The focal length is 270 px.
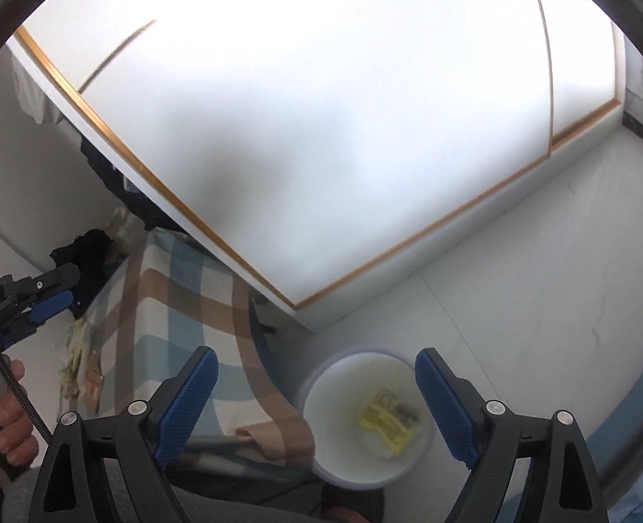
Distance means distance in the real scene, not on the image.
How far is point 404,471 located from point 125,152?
49.7 cm

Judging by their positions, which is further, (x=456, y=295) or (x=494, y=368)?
(x=456, y=295)

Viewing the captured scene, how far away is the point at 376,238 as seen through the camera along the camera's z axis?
0.51m

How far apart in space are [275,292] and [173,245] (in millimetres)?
212

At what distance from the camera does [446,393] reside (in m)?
0.08

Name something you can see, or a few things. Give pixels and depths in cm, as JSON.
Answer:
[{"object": "yellow wrapper", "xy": [388, 417], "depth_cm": 44.3}, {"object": "bin", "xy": [328, 463], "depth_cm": 30.8}]

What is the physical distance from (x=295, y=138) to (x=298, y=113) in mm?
35

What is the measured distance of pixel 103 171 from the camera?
0.39m

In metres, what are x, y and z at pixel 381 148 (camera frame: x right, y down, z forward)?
(0.089, -0.169, 0.377)

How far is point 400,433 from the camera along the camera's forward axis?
41.0 centimetres

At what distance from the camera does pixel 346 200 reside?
1.396ft

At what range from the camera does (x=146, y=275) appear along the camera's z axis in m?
0.36

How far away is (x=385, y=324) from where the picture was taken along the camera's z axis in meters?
0.58

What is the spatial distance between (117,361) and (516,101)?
812mm

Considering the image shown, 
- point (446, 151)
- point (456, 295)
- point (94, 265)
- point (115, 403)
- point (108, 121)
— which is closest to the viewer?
point (108, 121)

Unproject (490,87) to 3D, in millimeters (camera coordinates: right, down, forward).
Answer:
(291, -305, 335)

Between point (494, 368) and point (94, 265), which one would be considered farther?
point (94, 265)

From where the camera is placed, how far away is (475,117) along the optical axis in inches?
14.71
